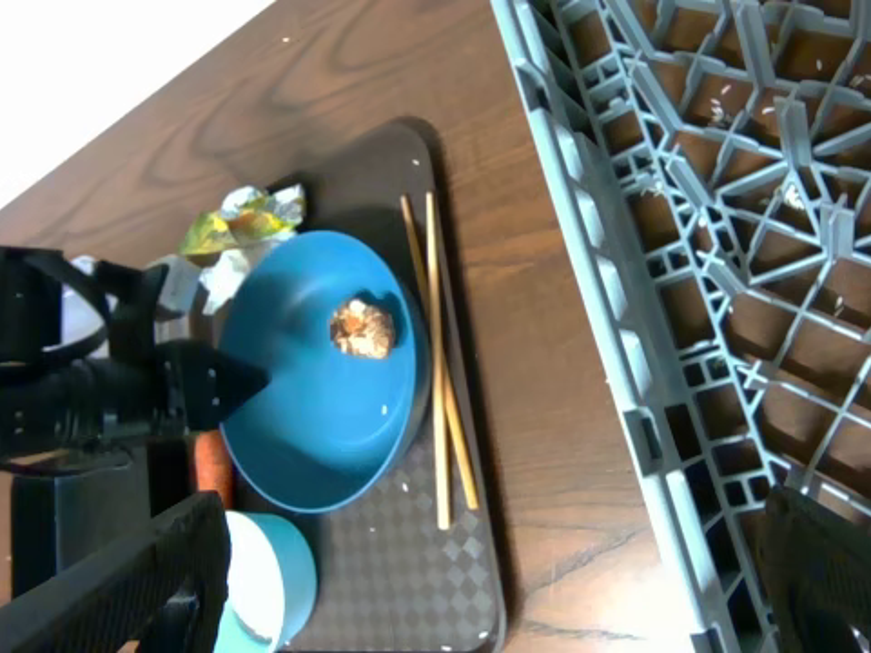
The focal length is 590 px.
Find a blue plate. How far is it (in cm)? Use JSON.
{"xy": [320, 432], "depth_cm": 47.9}
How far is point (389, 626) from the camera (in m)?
0.432
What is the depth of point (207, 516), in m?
0.084
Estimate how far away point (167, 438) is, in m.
0.398
